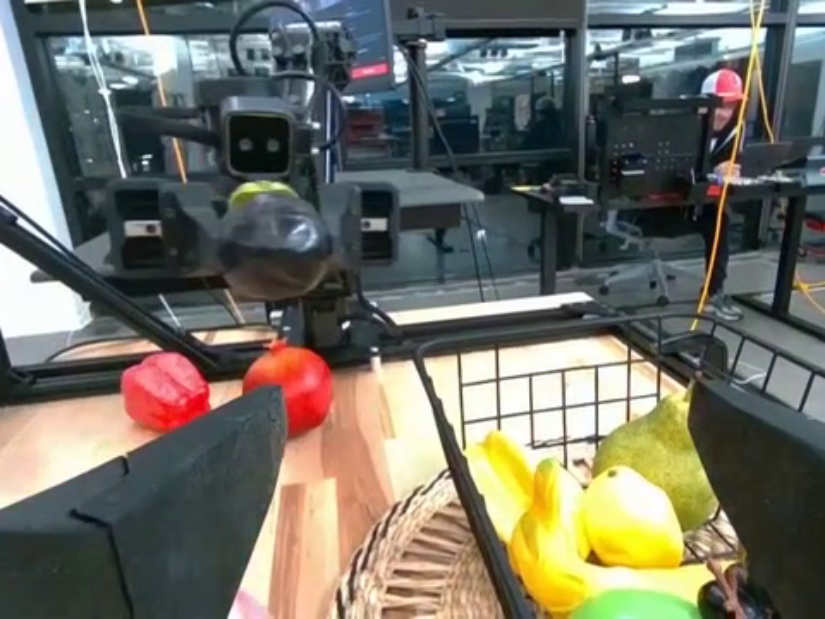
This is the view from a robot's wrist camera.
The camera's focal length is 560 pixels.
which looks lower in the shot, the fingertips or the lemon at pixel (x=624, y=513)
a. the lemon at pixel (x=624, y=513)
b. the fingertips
a
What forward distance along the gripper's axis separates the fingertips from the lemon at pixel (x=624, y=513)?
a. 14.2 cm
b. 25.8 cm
a
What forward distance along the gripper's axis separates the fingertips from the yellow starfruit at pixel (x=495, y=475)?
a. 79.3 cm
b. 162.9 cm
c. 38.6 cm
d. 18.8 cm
d
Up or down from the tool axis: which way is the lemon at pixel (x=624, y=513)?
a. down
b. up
a
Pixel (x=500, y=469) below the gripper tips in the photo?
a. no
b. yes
b
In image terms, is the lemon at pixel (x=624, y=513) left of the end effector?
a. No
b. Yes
a
